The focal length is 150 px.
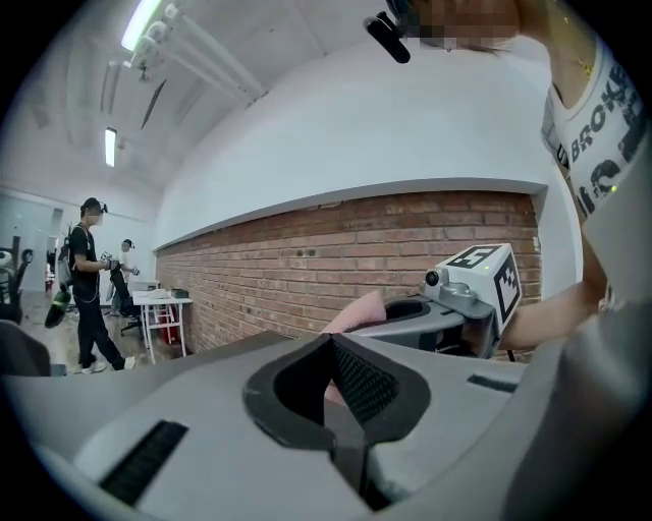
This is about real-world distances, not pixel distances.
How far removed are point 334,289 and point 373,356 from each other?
632 mm

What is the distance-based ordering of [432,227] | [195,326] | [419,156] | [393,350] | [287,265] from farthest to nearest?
[195,326] → [287,265] → [432,227] → [419,156] → [393,350]

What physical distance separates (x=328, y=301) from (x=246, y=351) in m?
0.433

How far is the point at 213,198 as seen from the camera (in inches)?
41.62

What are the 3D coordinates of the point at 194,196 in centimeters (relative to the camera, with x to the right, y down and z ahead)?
(-147.7, -68.3, 131.5)

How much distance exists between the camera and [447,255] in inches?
20.25

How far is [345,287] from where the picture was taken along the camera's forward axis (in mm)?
676

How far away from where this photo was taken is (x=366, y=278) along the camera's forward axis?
643mm

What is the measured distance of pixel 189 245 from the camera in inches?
58.63

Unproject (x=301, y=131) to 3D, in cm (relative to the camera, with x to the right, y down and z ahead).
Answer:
(-15.2, -72.3, 72.2)

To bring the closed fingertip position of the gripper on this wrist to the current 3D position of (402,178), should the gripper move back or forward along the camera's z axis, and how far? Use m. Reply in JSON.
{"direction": "forward", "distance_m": 0.374}

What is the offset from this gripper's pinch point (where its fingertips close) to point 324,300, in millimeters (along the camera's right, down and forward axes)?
(-24, 147, 603)

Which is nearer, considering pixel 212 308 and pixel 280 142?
pixel 280 142

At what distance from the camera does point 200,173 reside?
1361 mm

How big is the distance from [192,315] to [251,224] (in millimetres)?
1395

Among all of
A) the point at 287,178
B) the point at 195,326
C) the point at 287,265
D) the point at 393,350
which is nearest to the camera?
the point at 393,350

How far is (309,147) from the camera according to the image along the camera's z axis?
0.678 metres

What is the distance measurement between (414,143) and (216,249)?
1521 mm

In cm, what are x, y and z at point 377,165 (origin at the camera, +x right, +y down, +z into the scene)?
(19.2, -36.1, 52.6)

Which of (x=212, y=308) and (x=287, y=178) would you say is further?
(x=212, y=308)

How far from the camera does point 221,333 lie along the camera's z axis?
3.458 ft

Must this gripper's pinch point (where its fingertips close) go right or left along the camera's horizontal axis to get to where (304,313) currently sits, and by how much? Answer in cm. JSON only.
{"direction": "left", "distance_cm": 12.8}

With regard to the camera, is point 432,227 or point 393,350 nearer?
point 393,350

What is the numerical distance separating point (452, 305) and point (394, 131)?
0.711 m

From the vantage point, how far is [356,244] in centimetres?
67.5

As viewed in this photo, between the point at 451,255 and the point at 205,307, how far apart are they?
1851 mm

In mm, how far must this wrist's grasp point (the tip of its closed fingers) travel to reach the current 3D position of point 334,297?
598
